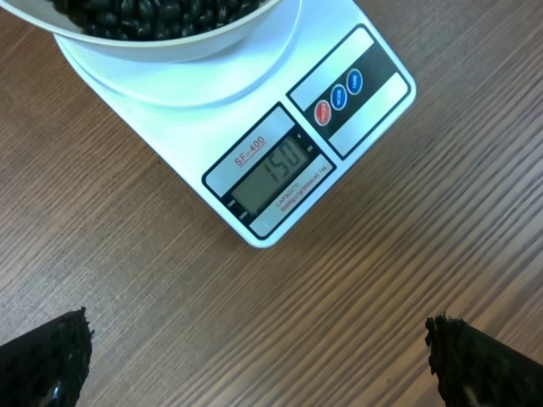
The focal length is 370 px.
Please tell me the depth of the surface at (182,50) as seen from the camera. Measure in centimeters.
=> Roughly 14.3 cm from the viewpoint.
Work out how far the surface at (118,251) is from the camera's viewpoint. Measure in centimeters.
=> Depth: 23.4 cm.
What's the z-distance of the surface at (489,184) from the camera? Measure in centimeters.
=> 27.0 cm or so.
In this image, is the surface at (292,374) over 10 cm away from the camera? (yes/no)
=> yes
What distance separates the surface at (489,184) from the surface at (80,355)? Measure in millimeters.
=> My estimate is 280 mm.
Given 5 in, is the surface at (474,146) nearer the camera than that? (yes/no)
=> no
